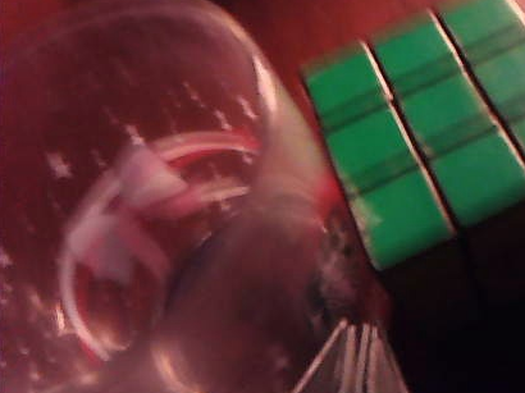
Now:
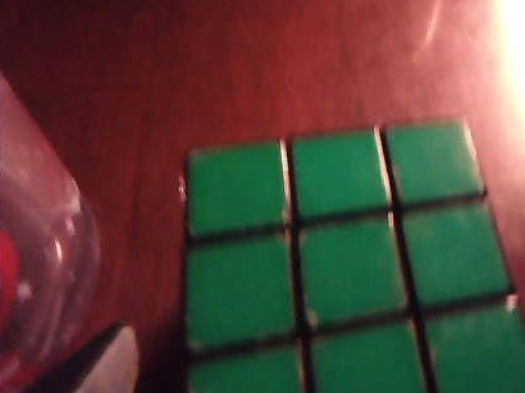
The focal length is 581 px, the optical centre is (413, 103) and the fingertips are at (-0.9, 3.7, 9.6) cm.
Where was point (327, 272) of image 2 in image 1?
[428, 119]
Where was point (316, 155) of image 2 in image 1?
[394, 49]
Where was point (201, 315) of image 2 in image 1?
[348, 170]
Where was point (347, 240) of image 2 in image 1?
[436, 95]
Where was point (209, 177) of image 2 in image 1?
[324, 89]
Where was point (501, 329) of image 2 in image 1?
out of view
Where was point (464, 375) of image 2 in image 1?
out of view
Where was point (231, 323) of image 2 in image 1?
[370, 169]
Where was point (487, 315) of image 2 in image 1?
out of view
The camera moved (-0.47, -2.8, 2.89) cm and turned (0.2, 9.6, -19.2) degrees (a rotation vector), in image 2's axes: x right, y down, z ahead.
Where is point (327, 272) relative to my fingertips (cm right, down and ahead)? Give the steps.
In image 1: (428, 119)
Lens distortion: small
Without the rotation = (428, 119) rotated by (-0.2, -9.6, 19.2) degrees = (325, 109)
Shift in y = 109 − 272 = -163 px
Pixels from centre = 109 − 103 = 6 px
Depth = (focal length × move down − pixels from centre × move ahead) ÷ shift = (581 × (-2.8) − 6 × 2.89) ÷ (-163) = (-1626.8 − 17.34) ÷ (-163) = -1644.14 ÷ (-163) = 10.1 cm
Right of the camera = (x − centre x) × depth ÷ focal length = (327 − 413) × 10.1 ÷ 581 = -1.5 cm
Down from the camera = (y − centre y) × depth ÷ focal length = (272 − 103) × 10.1 ÷ 581 = 2.9 cm
Offset = (right, down, depth) − fingertips = (-1.5, 2.9, 10.1) − (-0.9, 3.7, 9.6) = (-0.6, -0.8, 0.5) cm
If I closed now, would that point be between the fingertips? maybe
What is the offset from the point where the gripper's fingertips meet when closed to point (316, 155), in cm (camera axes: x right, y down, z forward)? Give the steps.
In image 1: (394, 49)
Lens distortion: small
Without the rotation = (394, 49) rotated by (-0.2, -9.6, 19.2) degrees = (316, 30)
Shift in y = 30 − 155 = -125 px
Pixels from centre = 30 − 103 = -73 px
Depth = (focal length × move down − pixels from centre × move ahead) ÷ shift = (581 × (-2.8) − (-73) × 2.89) ÷ (-125) = (-1626.8 − (-210.97)) ÷ (-125) = -1415.83 ÷ (-125) = 11.3 cm
Right of the camera = (x − centre x) × depth ÷ focal length = (316 − 413) × 11.3 ÷ 581 = -1.9 cm
Down from the camera = (y − centre y) × depth ÷ focal length = (155 − 103) × 11.3 ÷ 581 = 1.0 cm
Offset = (right, down, depth) − fingertips = (-1.9, 1.0, 11.3) − (-0.9, 3.7, 9.6) = (-1.0, -2.7, 1.7) cm
If I closed now, would that point be between the fingertips? no
